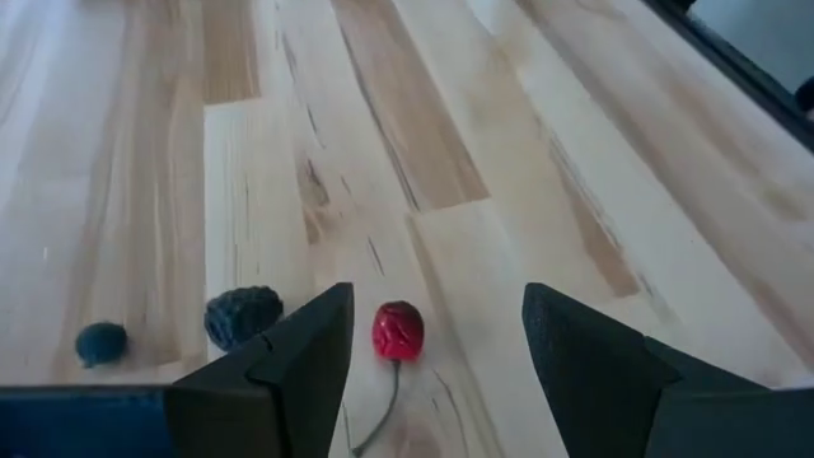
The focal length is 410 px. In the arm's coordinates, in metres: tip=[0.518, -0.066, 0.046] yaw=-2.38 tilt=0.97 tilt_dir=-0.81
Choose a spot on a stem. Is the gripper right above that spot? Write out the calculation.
Stem: pixel (396, 379)
Spot straight below the gripper: (436, 369)
Error right in the picture ≈ -0.015 m
Error up in the picture ≈ -0.004 m
Picture right, in the arm's axes = (cos(yaw), sin(yaw)) = (cos(-2.38), sin(-2.38)) = (-0.724, -0.690)
Picture up, in the arm's axes = (-sin(yaw), cos(yaw)) = (0.690, -0.724)
Move = error right × picture right + error up × picture up = -0.015 × (-0.724, -0.690) + (-0.004) × (0.690, -0.724) = (0.008, 0.013) m
Goal = tip + move = (0.518, -0.066) + (0.008, 0.013) = (0.526, -0.053) m
Distance to move = √(0.008² + 0.013²) = 0.015 m
Lined up (within 0.02 m)? 0.015 < 0.02, so yes
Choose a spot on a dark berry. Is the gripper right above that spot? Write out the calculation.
Dark berry: pixel (242, 316)
Spot straight below the gripper: (436, 369)
Error right in the picture ≈ -0.068 m
Error up in the picture ≈ 0.011 m
Picture right, in the arm's axes = (cos(yaw), sin(yaw)) = (cos(-2.38), sin(-2.38)) = (-0.724, -0.690)
Picture up, in the arm's axes = (-sin(yaw), cos(yaw)) = (0.690, -0.724)
Move = error right × picture right + error up × picture up = -0.068 × (-0.724, -0.690) + 0.011 × (0.690, -0.724) = (0.057, 0.039) m
Goal = tip + move = (0.518, -0.066) + (0.057, 0.039) = (0.575, -0.027) m
Distance to move = √(0.057² + 0.039²) = 0.069 m
Lined up (within 0.02 m)? 0.069 ≥ 0.02, so no
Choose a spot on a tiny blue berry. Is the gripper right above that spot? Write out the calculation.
Tiny blue berry: pixel (101, 342)
Spot straight below the gripper: (436, 369)
Error right in the picture ≈ -0.119 m
Error up in the picture ≈ 0.004 m
Picture right, in the arm's axes = (cos(yaw), sin(yaw)) = (cos(-2.38), sin(-2.38)) = (-0.724, -0.690)
Picture up, in the arm's axes = (-sin(yaw), cos(yaw)) = (0.690, -0.724)
Move = error right × picture right + error up × picture up = -0.119 × (-0.724, -0.690) + 0.004 × (0.690, -0.724) = (0.089, 0.079) m
Goal = tip + move = (0.518, -0.066) + (0.089, 0.079) = (0.607, 0.013) m
Distance to move = √(0.089² + 0.079²) = 0.119 m
Lined up (within 0.02 m)? 0.119 ≥ 0.02, so no
